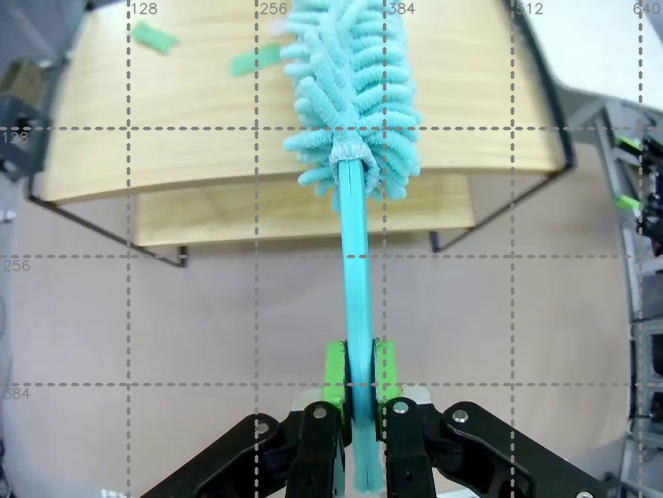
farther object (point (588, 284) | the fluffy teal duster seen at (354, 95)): point (588, 284)
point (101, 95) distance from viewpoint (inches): 9.3
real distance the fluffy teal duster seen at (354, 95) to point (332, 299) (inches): 17.2
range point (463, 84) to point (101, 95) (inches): 11.0
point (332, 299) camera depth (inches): 22.1
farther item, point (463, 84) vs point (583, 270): point (583, 270)
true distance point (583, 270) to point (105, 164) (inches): 28.4
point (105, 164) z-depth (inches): 9.0
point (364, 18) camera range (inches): 5.9
